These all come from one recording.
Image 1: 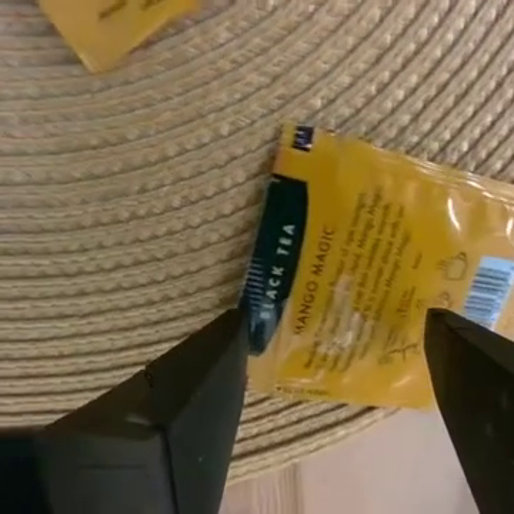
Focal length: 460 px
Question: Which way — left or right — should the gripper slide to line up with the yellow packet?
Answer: Right.

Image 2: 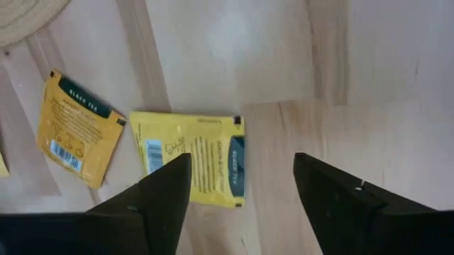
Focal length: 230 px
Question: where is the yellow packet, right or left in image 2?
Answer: Left.

